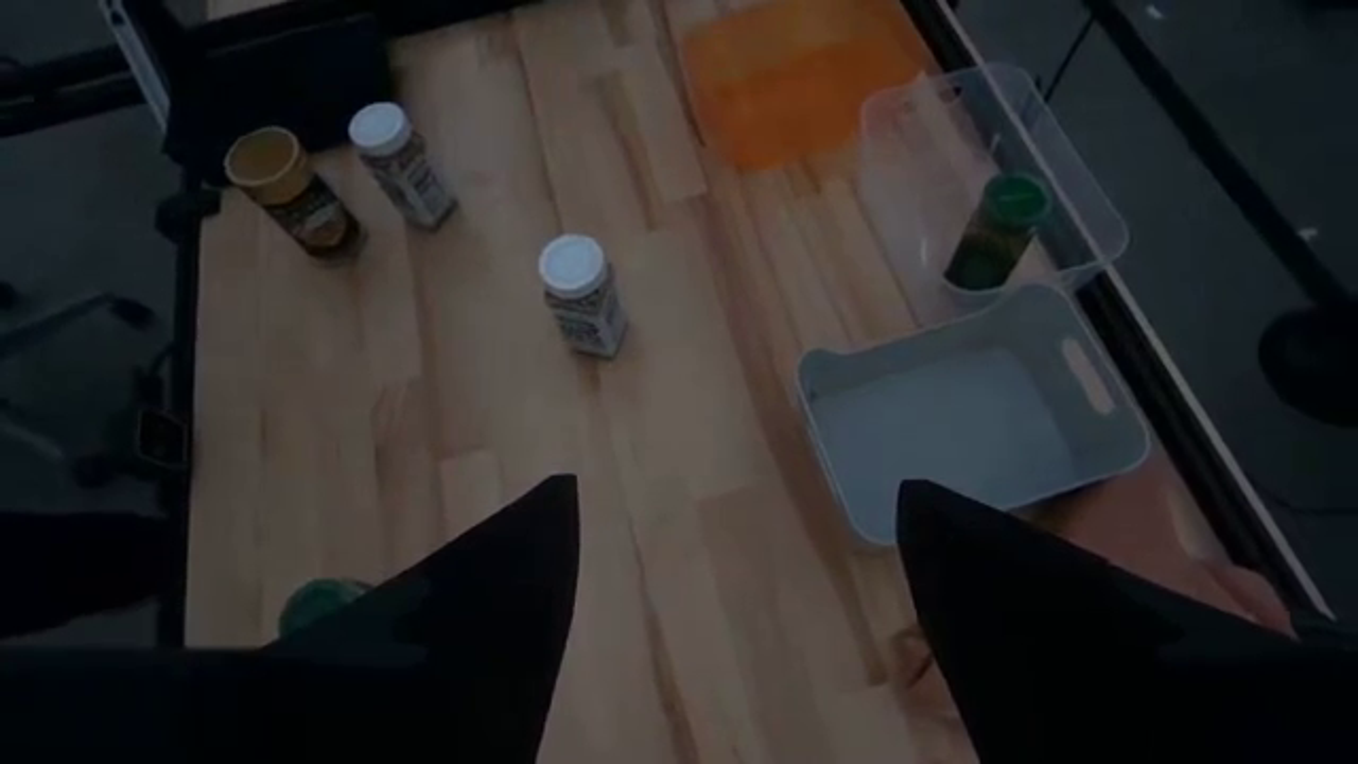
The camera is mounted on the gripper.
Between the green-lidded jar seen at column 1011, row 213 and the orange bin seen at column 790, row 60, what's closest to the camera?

The green-lidded jar is closer.

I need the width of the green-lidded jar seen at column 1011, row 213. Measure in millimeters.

About 43 mm across.

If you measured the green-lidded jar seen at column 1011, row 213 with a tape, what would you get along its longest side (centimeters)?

Maybe 9.4 cm.

